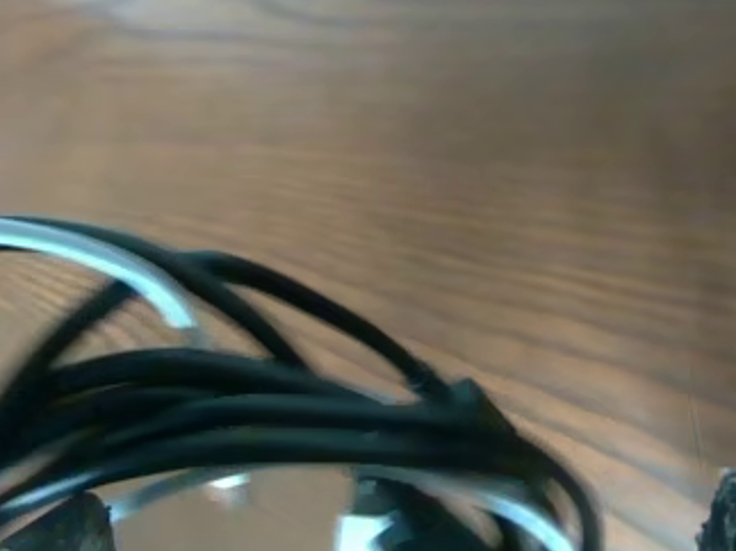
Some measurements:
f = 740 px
Depth ordering question: point (333, 288) in front of point (162, 324) relative to the camera?
a: Yes
b: No
a
Is point (611, 431) nearer the camera than point (354, 5), or is it the reverse?
a: point (354, 5)
b: point (611, 431)
b
Do you think point (78, 160) or point (226, 369) is closer to the camera?
a: point (78, 160)
b: point (226, 369)
b
